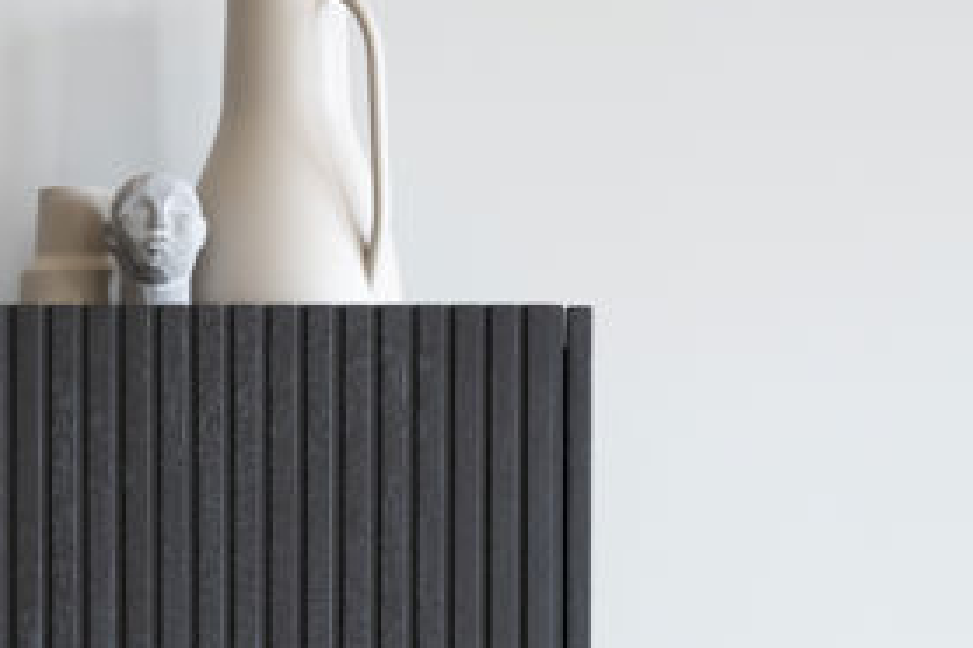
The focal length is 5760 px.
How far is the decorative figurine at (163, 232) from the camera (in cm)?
429.3
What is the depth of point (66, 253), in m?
4.339
